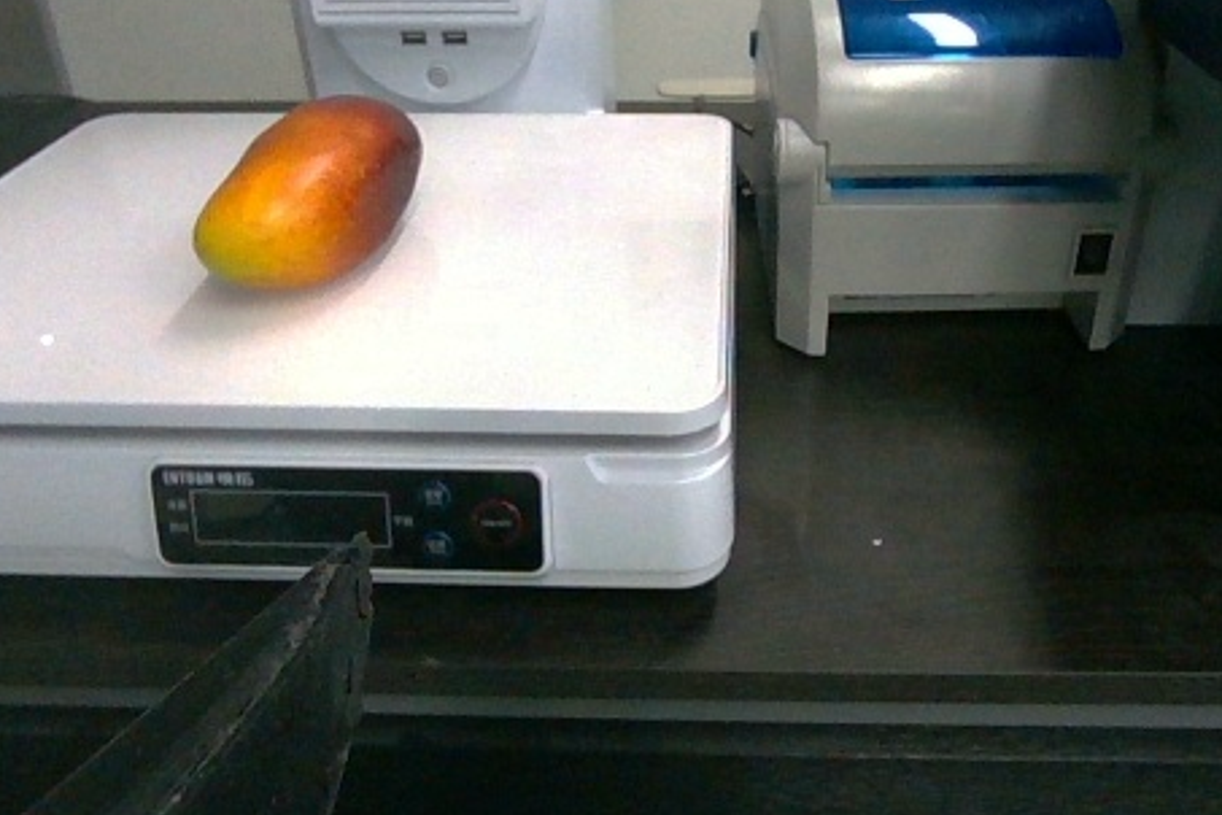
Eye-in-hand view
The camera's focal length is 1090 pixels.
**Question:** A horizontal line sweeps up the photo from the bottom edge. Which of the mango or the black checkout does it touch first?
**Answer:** The black checkout.

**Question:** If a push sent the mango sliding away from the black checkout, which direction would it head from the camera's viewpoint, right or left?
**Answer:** Left.

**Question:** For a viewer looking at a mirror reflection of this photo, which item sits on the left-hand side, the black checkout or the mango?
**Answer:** The black checkout.

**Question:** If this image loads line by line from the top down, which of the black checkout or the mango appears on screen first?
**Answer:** The mango.

